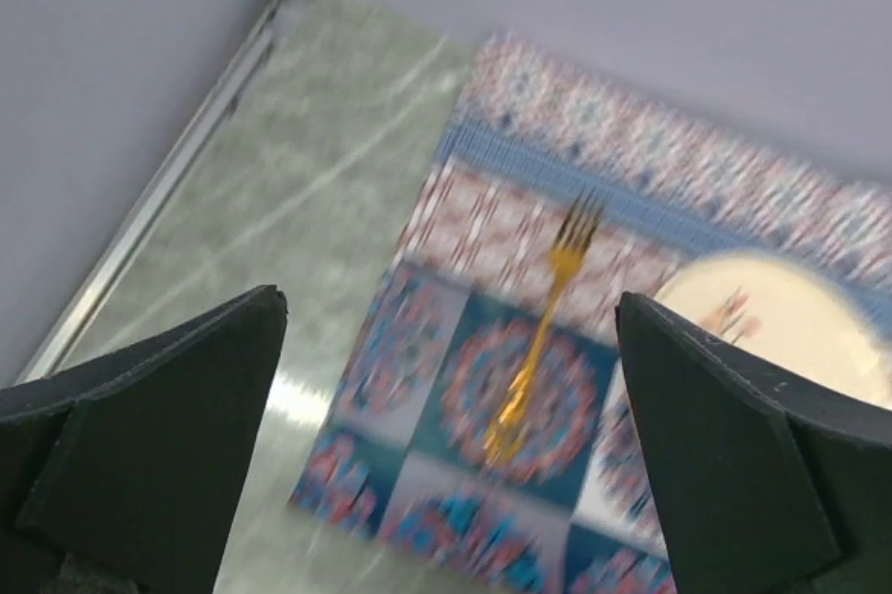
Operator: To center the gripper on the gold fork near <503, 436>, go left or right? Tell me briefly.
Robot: The gold fork near <503, 436> lies to the gripper's right.
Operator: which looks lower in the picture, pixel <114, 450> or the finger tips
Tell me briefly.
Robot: In the picture, pixel <114, 450> appears lower than the finger tips.
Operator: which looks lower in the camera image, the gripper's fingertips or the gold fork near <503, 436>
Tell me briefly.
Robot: In the camera image, the gold fork near <503, 436> appears lower than the gripper's fingertips.
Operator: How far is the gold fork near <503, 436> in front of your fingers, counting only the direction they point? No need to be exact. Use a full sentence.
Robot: The gripper's remaining advance to be level with the gold fork near <503, 436> is 7 cm.
